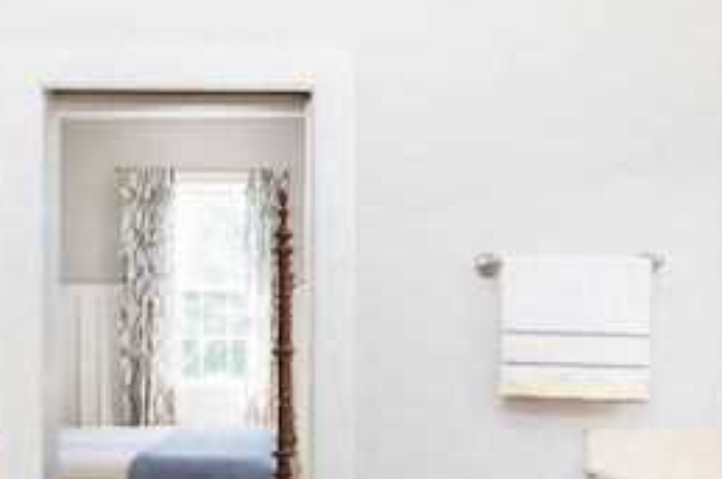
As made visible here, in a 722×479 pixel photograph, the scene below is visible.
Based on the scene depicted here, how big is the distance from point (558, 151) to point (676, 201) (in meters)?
0.35

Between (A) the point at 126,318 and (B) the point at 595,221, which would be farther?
(A) the point at 126,318

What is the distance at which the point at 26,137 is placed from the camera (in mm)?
1957

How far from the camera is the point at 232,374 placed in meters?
5.30

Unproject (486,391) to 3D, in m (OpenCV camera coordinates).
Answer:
(0.33, 0.42, 2.03)

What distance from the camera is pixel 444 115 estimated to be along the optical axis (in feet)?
6.96

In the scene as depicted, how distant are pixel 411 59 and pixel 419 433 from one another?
3.28 ft

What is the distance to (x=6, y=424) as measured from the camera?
183cm

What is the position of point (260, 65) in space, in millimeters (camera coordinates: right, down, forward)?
(-274, -444, 2057)

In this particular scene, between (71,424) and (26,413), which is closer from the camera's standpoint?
(26,413)

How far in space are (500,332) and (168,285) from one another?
12.2 ft

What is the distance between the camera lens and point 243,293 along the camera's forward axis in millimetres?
5413

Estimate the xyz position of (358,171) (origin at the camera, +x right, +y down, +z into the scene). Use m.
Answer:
(-0.02, -0.17, 2.07)

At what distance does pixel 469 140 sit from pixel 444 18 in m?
0.34

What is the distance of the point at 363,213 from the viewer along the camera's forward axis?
2054 mm

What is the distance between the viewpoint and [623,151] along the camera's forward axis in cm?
217

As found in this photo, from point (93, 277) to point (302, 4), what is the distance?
12.7ft

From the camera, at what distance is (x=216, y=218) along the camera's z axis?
18.2 ft

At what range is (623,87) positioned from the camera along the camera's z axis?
2.19 metres

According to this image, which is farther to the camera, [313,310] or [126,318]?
[126,318]

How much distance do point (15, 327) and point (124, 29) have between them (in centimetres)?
83
